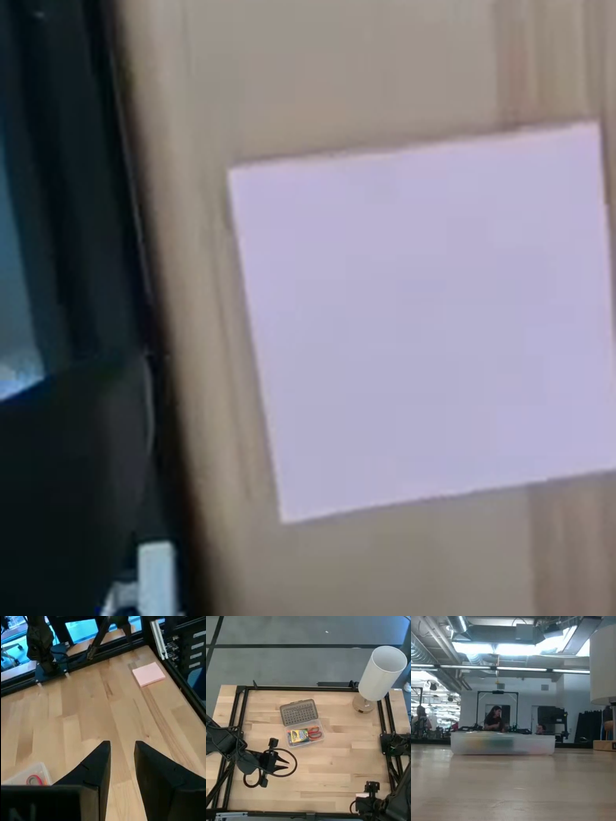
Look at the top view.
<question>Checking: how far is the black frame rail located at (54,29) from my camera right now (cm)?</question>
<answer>Depth: 20 cm.</answer>
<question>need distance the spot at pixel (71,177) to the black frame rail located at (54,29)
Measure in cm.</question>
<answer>The distance is about 3 cm.</answer>
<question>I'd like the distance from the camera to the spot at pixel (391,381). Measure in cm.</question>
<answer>The camera is 22 cm from the spot at pixel (391,381).</answer>
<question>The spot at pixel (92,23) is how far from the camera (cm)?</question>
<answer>Estimated at 20 cm.</answer>
